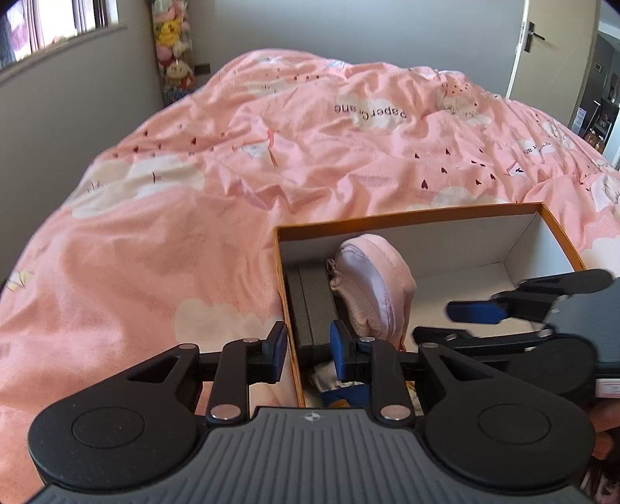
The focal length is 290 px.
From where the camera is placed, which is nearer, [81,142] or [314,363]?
[314,363]

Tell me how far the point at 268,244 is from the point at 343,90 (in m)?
0.477

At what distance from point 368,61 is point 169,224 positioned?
2.006m

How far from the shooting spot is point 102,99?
1.122 metres

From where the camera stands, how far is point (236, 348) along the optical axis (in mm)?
101

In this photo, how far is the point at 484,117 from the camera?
2.325 feet

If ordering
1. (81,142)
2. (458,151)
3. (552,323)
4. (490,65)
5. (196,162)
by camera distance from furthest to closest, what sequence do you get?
(490,65), (81,142), (458,151), (196,162), (552,323)

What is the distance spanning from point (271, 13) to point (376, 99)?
1595 millimetres

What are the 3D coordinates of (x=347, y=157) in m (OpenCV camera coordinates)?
(0.061, -0.169, 0.462)

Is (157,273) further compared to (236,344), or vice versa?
(157,273)

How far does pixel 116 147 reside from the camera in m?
0.412

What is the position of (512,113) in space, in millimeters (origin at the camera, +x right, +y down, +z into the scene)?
(753, -544, 777)

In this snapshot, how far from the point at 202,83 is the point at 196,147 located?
1.876 metres

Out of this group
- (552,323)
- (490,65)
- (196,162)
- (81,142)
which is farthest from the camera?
(490,65)

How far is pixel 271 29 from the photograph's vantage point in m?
1.517

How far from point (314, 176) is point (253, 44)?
1896 mm

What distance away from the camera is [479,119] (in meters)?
0.695

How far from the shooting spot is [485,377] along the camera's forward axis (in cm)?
7.0

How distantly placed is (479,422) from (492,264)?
1.158 feet

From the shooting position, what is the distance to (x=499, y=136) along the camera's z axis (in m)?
0.631

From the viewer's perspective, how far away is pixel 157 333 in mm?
198

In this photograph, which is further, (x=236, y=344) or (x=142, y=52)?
(x=142, y=52)

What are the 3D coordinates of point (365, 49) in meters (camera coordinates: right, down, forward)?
(0.382, -1.447, 1.584)
